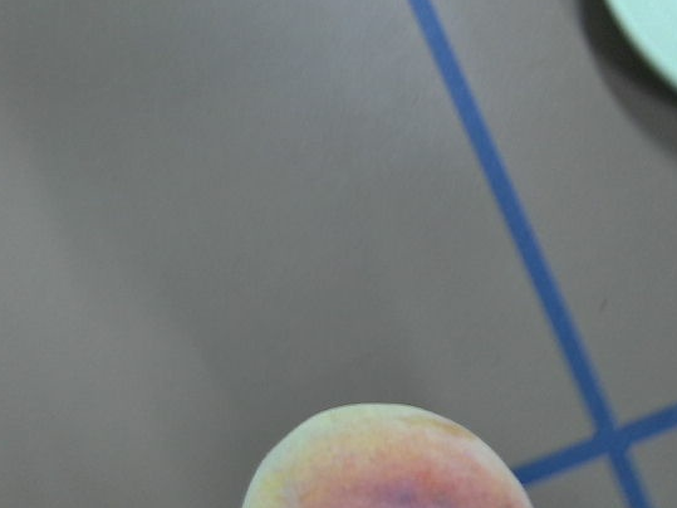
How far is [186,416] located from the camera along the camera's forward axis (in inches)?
11.94

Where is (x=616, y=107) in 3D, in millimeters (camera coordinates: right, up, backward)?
(134, 71, -281)

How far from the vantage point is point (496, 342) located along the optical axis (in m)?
0.284

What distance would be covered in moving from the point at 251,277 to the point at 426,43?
0.151 m

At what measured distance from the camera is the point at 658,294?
0.903 feet

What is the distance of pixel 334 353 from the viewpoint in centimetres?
29.6

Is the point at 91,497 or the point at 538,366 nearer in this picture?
the point at 538,366

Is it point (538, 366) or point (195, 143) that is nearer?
point (538, 366)

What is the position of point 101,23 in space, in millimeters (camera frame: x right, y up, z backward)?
(-134, 130, -326)

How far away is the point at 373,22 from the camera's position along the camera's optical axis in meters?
0.305

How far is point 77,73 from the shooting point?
1.069 ft

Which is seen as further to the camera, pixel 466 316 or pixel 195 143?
pixel 195 143

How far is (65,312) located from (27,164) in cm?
8.8

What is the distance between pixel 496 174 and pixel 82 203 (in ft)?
0.733

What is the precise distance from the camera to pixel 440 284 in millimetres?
290

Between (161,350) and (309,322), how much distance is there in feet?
0.269

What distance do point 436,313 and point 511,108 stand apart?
10.9cm

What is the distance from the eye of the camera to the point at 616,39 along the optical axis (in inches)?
11.16

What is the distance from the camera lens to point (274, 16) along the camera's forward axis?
31.3 centimetres

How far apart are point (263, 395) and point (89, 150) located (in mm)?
166

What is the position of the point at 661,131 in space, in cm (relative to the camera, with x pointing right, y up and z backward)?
(15.4, 5.8, -27.8)
